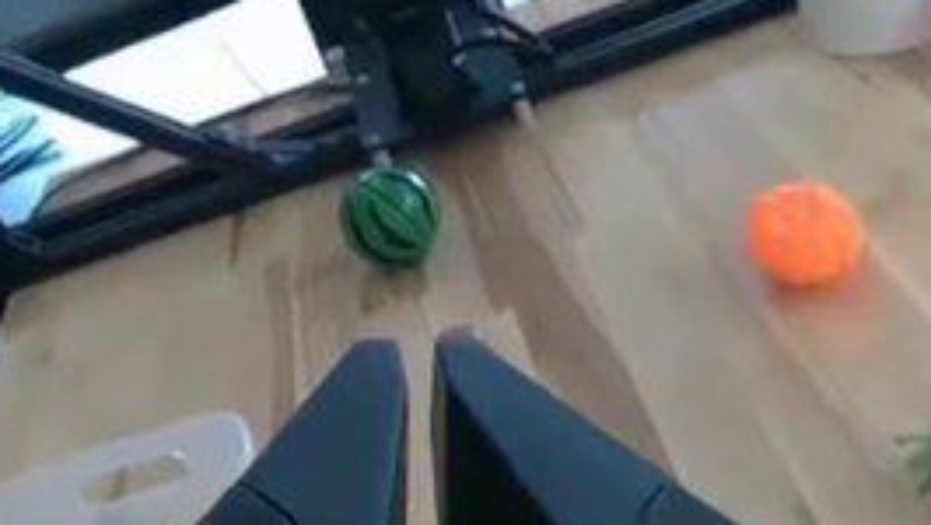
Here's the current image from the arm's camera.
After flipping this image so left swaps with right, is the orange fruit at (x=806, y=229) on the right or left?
left

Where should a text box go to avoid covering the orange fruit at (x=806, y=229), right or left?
left

